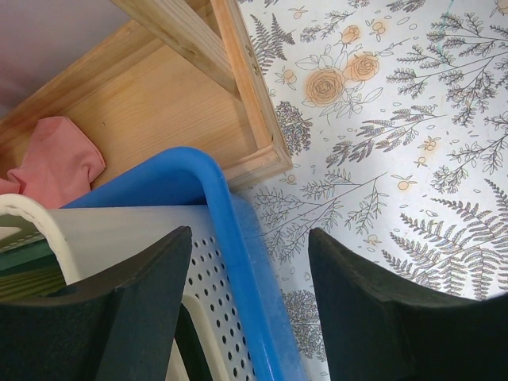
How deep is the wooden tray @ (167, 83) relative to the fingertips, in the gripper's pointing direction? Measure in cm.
29 cm.

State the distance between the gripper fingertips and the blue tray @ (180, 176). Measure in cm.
11 cm.

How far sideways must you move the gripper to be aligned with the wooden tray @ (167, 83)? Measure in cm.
Left: 11 cm.

